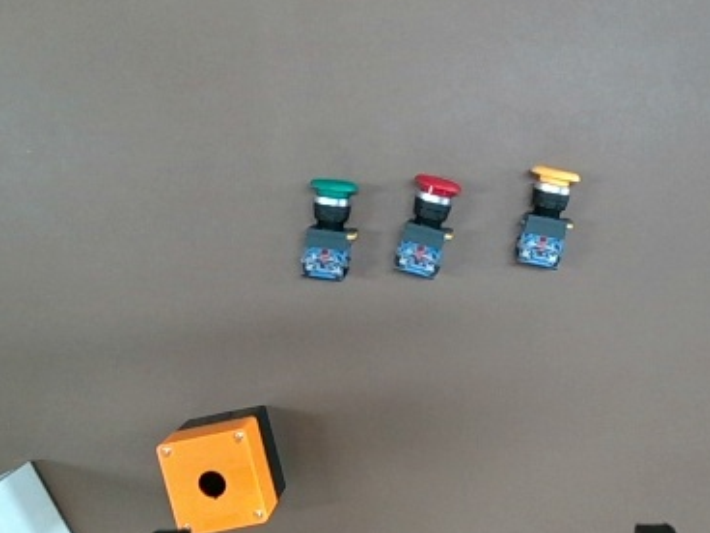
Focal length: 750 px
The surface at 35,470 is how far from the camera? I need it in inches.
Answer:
27.0 in
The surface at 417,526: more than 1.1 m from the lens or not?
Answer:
no
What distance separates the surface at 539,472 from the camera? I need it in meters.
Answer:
0.622 m
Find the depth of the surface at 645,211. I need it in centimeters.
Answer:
58.2 cm
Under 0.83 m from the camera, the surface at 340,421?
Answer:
yes
